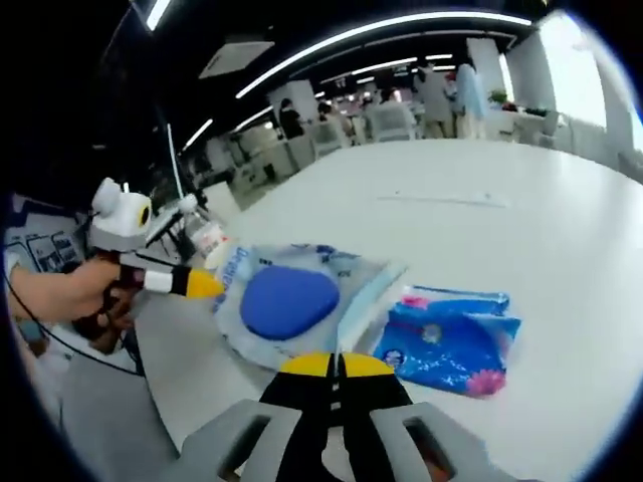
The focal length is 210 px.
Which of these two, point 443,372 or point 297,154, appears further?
point 297,154

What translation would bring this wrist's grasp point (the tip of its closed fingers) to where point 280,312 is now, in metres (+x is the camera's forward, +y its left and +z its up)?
(0.054, 0.057, -0.001)

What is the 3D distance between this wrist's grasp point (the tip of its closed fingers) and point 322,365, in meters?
0.042

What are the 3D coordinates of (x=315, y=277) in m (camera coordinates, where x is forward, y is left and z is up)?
(0.192, 0.014, -0.025)

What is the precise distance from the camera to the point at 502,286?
18.5 cm

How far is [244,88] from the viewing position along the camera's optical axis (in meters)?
3.543

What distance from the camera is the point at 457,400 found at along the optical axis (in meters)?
0.121

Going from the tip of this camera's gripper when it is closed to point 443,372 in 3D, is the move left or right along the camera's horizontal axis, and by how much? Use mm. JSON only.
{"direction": "right", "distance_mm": 85}

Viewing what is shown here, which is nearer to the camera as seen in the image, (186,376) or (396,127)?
(186,376)

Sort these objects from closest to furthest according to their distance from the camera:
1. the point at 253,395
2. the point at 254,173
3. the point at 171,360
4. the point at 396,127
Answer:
the point at 253,395 < the point at 171,360 < the point at 396,127 < the point at 254,173

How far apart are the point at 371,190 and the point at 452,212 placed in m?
0.219

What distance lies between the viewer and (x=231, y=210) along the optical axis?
6.138 ft

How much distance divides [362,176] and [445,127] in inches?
84.79

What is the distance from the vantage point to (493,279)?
198mm

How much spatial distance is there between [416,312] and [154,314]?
557 millimetres

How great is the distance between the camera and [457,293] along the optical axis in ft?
0.669

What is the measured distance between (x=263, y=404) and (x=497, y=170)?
2.071ft

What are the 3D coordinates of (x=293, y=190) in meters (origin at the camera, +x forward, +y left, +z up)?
(0.692, 0.128, 0.203)

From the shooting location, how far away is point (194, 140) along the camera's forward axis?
12.629 feet

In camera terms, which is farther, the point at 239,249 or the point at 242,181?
the point at 242,181

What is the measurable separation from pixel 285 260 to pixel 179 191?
1.559ft

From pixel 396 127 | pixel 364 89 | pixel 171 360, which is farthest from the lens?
pixel 364 89

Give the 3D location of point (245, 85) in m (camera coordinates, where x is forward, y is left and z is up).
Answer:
(3.486, 1.978, 3.784)

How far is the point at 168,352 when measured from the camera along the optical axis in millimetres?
258

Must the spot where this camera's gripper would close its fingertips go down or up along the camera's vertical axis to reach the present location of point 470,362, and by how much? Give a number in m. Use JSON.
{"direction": "down", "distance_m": 0.042}

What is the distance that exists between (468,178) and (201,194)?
0.815m

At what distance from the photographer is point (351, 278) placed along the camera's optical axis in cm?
16.7
